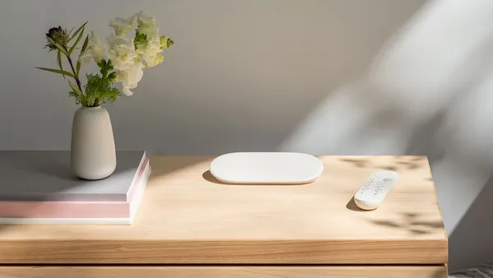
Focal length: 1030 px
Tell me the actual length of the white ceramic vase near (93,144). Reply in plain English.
In real life, the white ceramic vase near (93,144) is about 0.10 m long.
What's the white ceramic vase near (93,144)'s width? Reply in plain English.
The white ceramic vase near (93,144) has a width of 0.06 m.
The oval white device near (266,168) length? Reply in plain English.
Taking its longest dimension, the oval white device near (266,168) measures about 0.16 m.
